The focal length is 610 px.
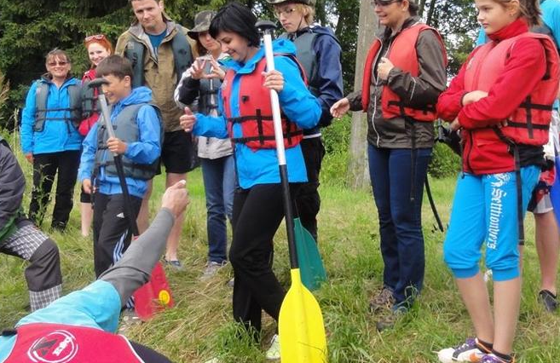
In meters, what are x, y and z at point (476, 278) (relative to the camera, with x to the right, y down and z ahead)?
(0.96, 0.47, 2.97)

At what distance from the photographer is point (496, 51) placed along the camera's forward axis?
2.86 m

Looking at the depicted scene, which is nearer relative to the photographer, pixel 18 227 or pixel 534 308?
pixel 534 308

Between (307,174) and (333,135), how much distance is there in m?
9.44

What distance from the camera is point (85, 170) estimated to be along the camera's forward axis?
16.8ft

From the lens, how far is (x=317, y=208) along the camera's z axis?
437cm

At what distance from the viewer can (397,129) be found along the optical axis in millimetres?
3557

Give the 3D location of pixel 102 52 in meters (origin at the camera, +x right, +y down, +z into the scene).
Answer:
(-1.86, -1.36, 6.53)

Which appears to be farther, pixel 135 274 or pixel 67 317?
pixel 135 274

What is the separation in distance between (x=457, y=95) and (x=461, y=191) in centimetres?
47

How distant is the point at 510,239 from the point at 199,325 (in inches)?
88.1

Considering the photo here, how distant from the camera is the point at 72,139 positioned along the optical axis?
679cm

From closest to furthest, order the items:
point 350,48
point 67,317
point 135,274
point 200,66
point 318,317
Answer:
point 67,317
point 135,274
point 318,317
point 200,66
point 350,48

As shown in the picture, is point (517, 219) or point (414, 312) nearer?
point (517, 219)

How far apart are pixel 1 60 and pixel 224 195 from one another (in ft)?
50.8

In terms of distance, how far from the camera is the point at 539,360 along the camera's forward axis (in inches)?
115

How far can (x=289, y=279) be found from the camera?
467 centimetres

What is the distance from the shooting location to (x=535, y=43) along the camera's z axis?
2.71 m

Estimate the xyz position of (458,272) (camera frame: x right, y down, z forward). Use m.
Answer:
(0.88, 0.45, 2.98)

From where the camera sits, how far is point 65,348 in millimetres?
1774

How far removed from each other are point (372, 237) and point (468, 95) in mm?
2331

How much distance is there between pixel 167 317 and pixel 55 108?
329cm

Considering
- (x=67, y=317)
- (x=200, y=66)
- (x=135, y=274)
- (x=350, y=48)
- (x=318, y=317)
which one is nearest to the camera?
(x=67, y=317)
